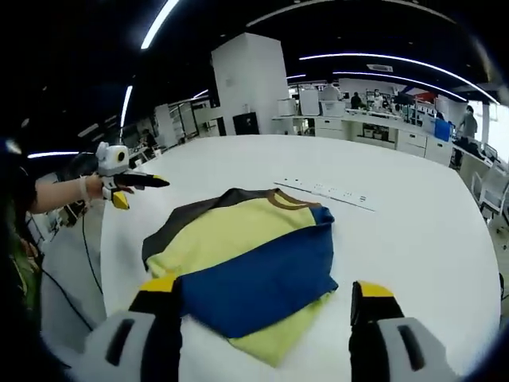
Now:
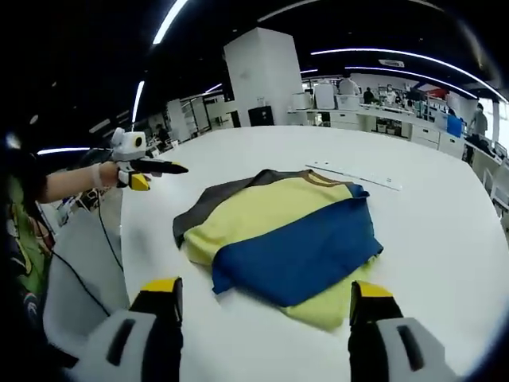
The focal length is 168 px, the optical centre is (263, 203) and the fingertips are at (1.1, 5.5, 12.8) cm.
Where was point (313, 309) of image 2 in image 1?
[258, 342]
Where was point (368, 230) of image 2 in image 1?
[326, 263]
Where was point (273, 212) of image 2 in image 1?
[233, 239]
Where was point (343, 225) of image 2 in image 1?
[301, 256]
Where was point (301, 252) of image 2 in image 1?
[250, 286]
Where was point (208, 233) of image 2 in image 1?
[168, 261]
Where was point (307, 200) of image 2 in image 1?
[268, 225]
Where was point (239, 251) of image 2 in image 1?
[195, 282]
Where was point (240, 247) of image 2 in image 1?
[196, 278]
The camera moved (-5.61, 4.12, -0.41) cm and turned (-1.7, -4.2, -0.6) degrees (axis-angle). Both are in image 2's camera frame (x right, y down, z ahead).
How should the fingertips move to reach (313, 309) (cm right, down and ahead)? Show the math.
In image 1: (258, 342)
Lens distortion: too large to triangulate
Depth ≈ 16.2 cm
Right of the camera ≈ 5.8 cm
Down from the camera ≈ 12.4 cm
Offset = (right, down, depth) - fingertips = (5.8, 12.4, 16.2) - (1.1, 5.5, 12.8) = (4.7, 6.9, 3.4) cm
Between the fingers? no
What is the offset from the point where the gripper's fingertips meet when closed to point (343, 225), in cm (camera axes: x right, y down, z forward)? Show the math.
In image 1: (301, 256)
Lens distortion: too large to triangulate
Depth ≈ 24.6 cm
Right of the camera ≈ 12.8 cm
Down from the camera ≈ 3.6 cm
Offset = (right, down, depth) - fingertips = (12.8, 3.6, 24.6) - (1.1, 5.5, 12.8) = (11.7, -1.9, 11.8) cm
Between the fingers? no
